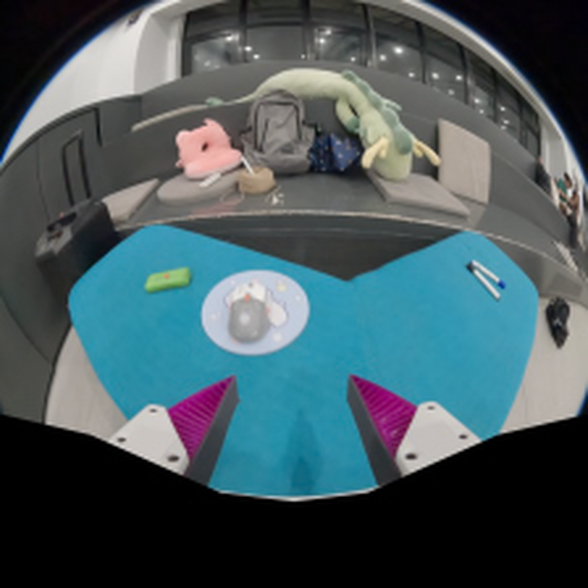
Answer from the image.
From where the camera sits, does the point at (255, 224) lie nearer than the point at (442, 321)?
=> no
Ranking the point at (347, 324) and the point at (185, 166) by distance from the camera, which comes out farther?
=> point at (185, 166)
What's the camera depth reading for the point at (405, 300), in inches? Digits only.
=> 17.2
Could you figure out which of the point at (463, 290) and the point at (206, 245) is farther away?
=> point at (206, 245)
